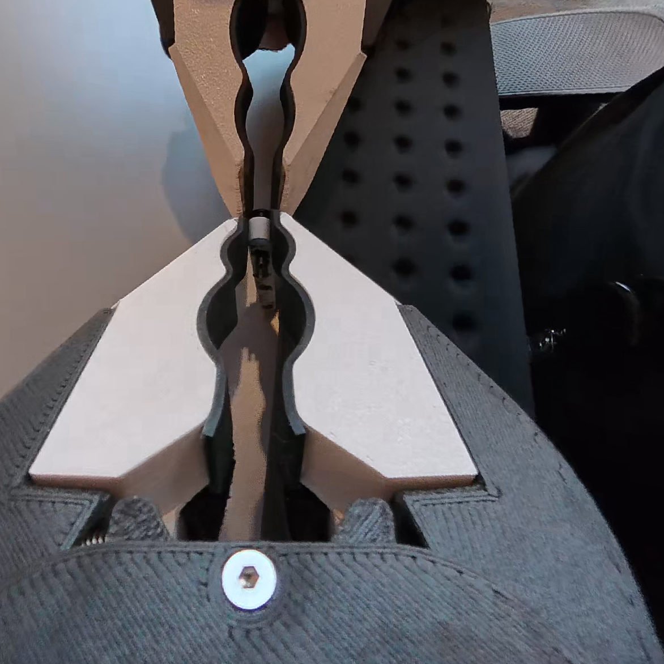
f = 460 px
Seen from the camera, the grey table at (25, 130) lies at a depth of 8.5 inches.
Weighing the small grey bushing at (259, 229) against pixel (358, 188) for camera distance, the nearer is the small grey bushing at (259, 229).
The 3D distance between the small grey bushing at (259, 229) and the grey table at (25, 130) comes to 7.3 inches.
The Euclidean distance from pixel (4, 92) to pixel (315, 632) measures 11.9 inches.
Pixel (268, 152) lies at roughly 8.9 inches from the camera.
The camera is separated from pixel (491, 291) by 7.8 inches.
